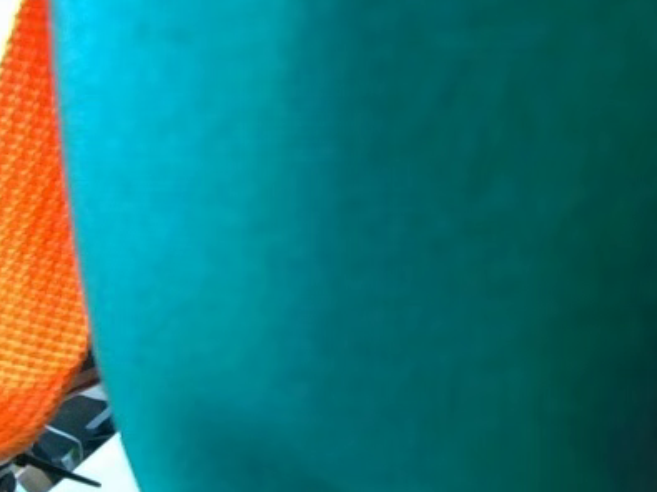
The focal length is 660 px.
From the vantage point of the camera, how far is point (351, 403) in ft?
0.22

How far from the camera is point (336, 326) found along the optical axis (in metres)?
0.06

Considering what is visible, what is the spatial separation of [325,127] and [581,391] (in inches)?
1.41

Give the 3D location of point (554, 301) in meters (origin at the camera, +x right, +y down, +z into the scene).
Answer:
(0.021, 0.005, 0.062)

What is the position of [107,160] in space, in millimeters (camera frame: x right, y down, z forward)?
(-23, -9, 67)

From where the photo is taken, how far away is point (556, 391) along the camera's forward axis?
6.5cm

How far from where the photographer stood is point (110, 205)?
2.68 inches

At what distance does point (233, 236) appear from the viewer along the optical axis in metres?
0.06

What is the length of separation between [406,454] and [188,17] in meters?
0.05

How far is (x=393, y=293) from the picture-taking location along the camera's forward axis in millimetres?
63

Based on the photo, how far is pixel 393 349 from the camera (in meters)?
0.07

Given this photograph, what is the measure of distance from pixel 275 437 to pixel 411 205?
0.03m

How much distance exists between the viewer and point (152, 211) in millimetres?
67

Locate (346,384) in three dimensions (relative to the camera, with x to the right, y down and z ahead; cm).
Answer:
(0.2, 1.4, 6.6)

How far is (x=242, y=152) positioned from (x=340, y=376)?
24 millimetres

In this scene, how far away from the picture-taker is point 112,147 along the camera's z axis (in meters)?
0.07

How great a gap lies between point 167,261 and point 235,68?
21 millimetres
